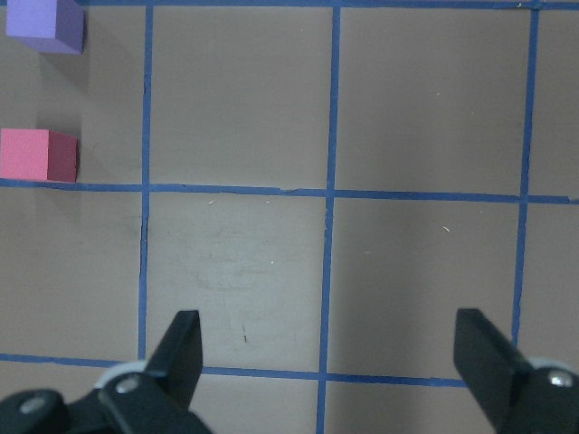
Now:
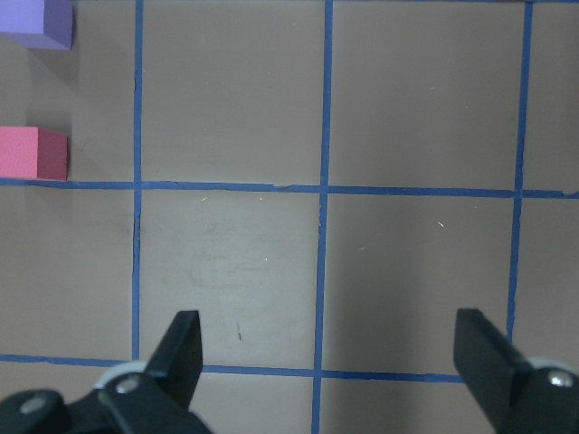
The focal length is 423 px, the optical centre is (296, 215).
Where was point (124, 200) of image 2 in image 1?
[132, 202]
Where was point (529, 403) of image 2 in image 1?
on the gripper
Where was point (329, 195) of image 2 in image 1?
[335, 199]
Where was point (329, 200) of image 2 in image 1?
[335, 204]
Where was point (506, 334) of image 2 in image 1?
[510, 338]
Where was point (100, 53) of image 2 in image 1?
[110, 57]
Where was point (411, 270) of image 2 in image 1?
[416, 274]
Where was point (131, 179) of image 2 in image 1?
[139, 181]
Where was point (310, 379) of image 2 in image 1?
[315, 382]
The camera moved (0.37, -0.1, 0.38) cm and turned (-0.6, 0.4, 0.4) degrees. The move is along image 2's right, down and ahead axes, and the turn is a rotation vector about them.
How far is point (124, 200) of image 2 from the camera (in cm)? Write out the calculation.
Same point in image 1: (132, 202)
Lens distortion: small
Corrected for the turn = (132, 202) rotated by (0.6, -0.4, -0.4) degrees = (128, 199)
Disparity in x = 128 - 124 = 4 px, too small to triangulate
Depth ≈ 54.5 cm
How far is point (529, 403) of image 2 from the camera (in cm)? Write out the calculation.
Same point in image 1: it moves with the camera, so can't triangulate
Depth ≈ 9.0 cm
